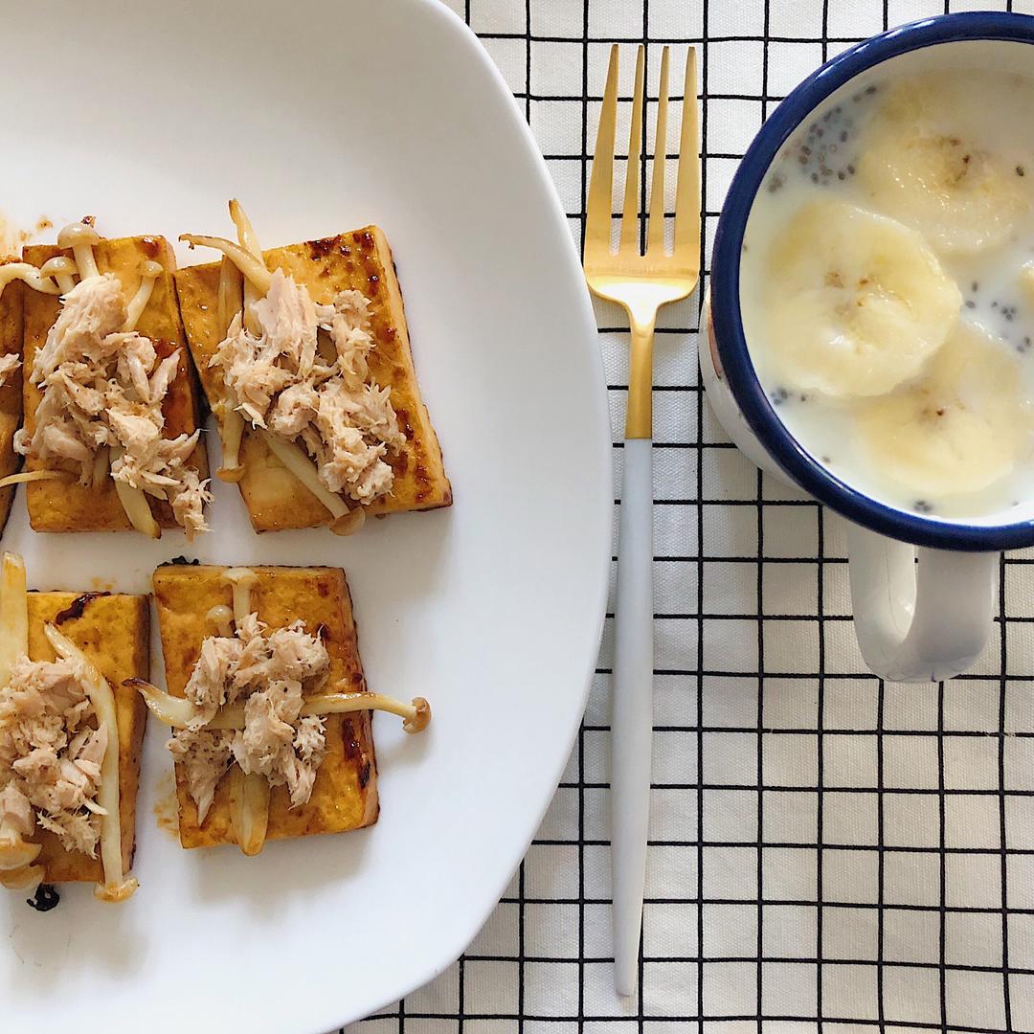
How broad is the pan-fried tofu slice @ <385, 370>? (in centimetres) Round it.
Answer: Approximately 4 cm.
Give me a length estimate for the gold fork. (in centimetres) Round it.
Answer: Approximately 20 cm.
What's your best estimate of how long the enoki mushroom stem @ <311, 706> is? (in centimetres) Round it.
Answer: Approximately 7 cm.
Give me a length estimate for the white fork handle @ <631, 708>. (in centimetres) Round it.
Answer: Approximately 12 cm.
